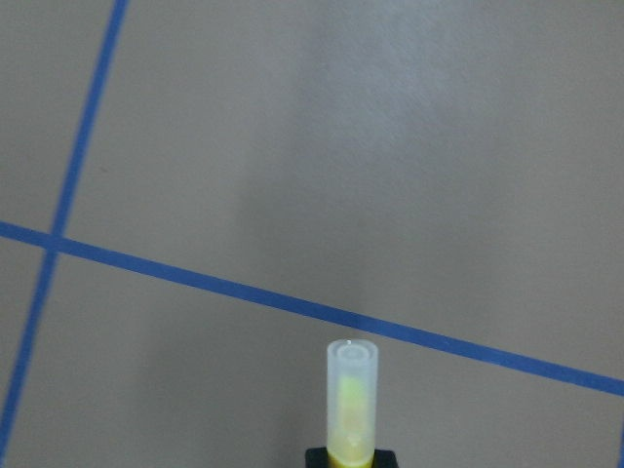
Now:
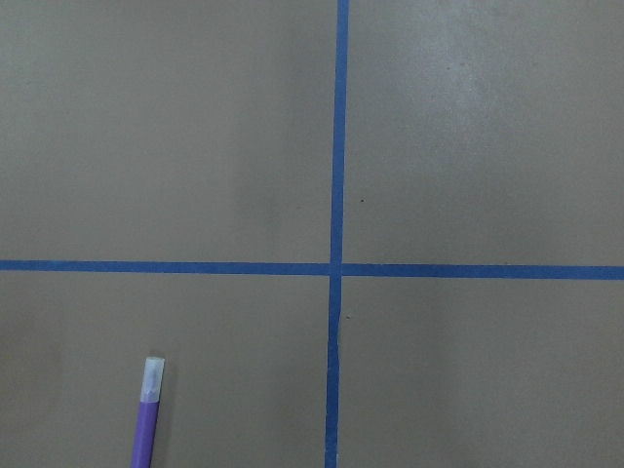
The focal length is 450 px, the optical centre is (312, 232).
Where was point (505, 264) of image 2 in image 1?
[240, 282]
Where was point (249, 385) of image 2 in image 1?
out of view
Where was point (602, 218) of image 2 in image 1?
[350, 257]
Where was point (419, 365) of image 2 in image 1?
[118, 372]
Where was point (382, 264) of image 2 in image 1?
[109, 250]
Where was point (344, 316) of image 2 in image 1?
[50, 299]
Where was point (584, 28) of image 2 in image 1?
[394, 48]
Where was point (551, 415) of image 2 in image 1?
[239, 454]
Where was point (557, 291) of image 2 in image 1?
[284, 322]
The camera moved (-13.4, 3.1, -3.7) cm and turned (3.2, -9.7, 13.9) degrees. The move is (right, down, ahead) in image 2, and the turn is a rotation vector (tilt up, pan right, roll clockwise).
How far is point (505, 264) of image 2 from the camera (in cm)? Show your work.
In image 1: (240, 282)
Lens distortion: small
With the camera's turn undone = (240, 282) rotated by (-3.2, 9.7, -13.9) degrees = (333, 313)
Disparity in x = 333 - 505 = -172 px
Pixels from centre = 333 - 312 = 21 px
Depth = (focal length × move right - pixels from centre × move ahead) / disparity = (450 × (-13.4) - 21 × (-3.7)) / (-172) = (-6030 - (-77.7)) / (-172) = -5952.3 / (-172) = 34.6 cm
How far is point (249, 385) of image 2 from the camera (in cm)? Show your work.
In image 1: out of view, so can't triangulate
Depth ≈ 37.5 cm
